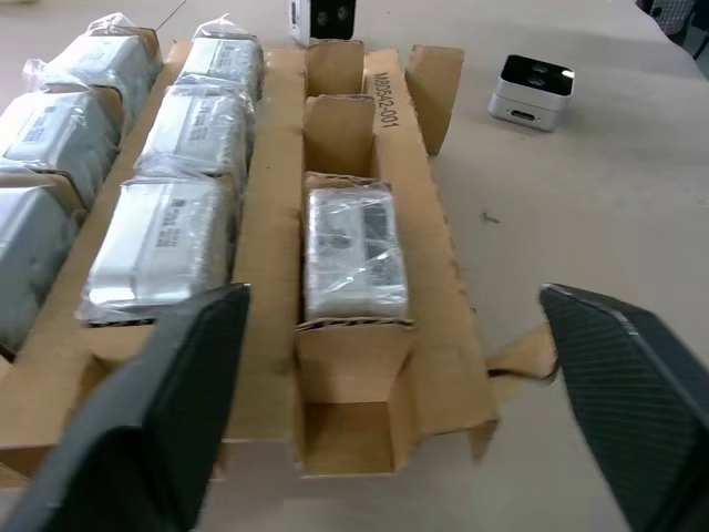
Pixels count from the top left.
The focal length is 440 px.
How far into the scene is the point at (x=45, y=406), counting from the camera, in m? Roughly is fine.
approximately 0.09 metres

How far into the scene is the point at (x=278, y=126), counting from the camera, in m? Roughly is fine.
approximately 0.16 metres

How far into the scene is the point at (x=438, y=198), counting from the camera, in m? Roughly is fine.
approximately 0.14 metres

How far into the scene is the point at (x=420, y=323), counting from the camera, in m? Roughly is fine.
approximately 0.11 metres

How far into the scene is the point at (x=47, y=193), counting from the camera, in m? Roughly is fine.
approximately 0.11 metres

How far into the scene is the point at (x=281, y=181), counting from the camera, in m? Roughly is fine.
approximately 0.14 metres

